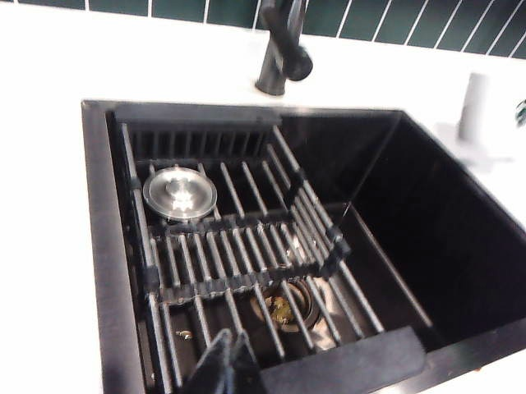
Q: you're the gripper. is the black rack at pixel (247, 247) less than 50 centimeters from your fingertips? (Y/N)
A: Y
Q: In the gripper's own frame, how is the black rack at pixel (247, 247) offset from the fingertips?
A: left by 2.0 centimeters / down by 18.7 centimeters / forward by 29.5 centimeters
